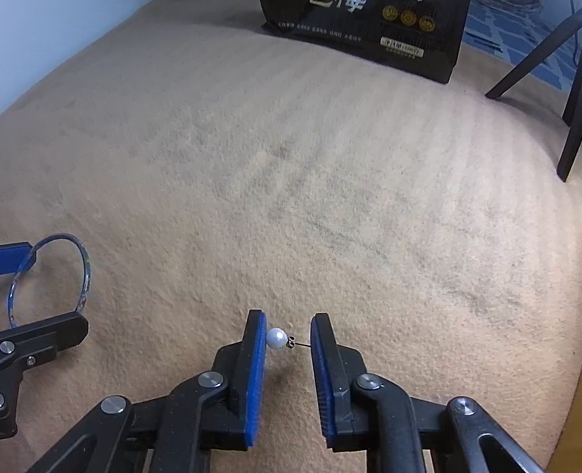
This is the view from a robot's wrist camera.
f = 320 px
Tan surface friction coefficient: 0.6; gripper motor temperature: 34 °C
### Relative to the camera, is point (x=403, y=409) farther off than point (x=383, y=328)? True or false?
false

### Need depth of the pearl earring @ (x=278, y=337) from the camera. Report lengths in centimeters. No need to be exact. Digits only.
12

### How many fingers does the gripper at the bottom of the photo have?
Two fingers

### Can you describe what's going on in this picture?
A black two-fingered gripper reaches over a tan, fabric-like surface, with a tiny item that has a round white bead and a thin metal post between its fingertips. Part of another black mechanism with a curved cable shows at the left edge. A dark box-like object and some thin black legs are visible at the top.

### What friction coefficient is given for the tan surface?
0.6

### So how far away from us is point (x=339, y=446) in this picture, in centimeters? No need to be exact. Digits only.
7

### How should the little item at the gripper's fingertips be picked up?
Close the fingers slowly and gently, since it is tiny and its thin metal part could bend.

